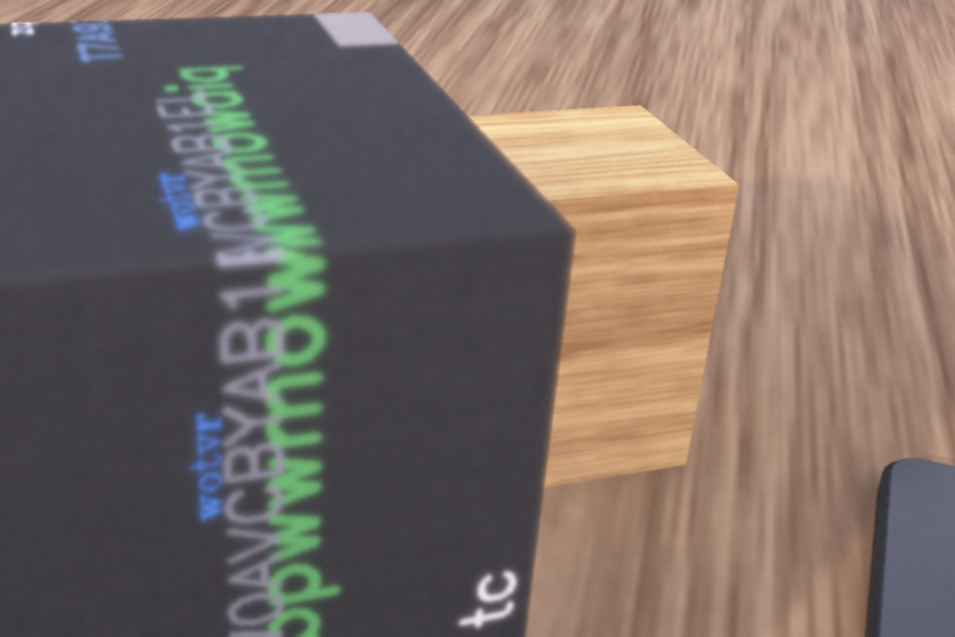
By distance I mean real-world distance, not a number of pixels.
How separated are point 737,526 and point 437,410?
7.02 inches

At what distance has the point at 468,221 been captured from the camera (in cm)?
13.4

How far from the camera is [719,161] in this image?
501 mm

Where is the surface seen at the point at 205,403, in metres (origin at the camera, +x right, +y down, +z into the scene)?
(-0.028, 0.009, 0.130)

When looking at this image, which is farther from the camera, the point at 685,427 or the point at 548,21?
the point at 548,21

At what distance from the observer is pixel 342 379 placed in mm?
135

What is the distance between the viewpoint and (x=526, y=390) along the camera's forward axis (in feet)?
0.47

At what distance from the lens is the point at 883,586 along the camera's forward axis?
10.80 inches

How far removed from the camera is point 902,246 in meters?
0.45

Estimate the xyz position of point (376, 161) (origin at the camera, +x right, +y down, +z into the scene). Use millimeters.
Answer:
(-11, -18, 146)

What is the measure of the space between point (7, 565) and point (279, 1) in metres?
0.55

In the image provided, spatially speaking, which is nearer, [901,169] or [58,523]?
[58,523]

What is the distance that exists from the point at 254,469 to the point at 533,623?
0.14 m

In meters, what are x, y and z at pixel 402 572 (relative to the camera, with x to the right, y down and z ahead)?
(-0.009, 0.030, 0.151)

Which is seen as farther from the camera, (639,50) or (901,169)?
(639,50)

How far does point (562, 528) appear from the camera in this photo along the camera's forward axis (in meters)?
0.30

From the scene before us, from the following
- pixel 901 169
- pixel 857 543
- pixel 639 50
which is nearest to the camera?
pixel 857 543

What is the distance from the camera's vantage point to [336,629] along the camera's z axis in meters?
0.15

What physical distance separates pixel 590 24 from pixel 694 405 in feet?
1.24

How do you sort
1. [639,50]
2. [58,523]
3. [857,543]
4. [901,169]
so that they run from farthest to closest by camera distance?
[639,50], [901,169], [857,543], [58,523]

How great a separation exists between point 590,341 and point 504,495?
144 mm

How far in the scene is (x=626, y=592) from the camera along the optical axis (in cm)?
27.9
